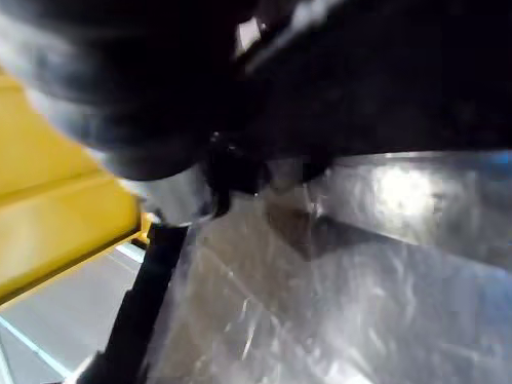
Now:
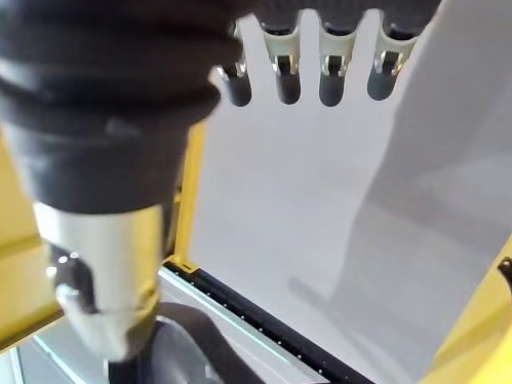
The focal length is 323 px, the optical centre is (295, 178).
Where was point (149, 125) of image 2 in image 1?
on the gripper
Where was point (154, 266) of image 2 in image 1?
on the gripper
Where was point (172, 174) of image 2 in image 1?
on the gripper
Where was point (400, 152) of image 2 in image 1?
hidden
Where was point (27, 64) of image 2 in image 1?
moved
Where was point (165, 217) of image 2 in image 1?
on the gripper
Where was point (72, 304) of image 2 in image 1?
on the gripper
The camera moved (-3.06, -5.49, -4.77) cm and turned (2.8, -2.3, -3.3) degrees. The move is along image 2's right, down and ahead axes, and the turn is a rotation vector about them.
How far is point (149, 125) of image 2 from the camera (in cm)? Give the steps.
In image 1: it moves with the camera, so can't triangulate
Estimated depth ≈ 5.0 cm
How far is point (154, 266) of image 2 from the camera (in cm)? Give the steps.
In image 1: it moves with the camera, so can't triangulate
Estimated depth ≈ 6.5 cm
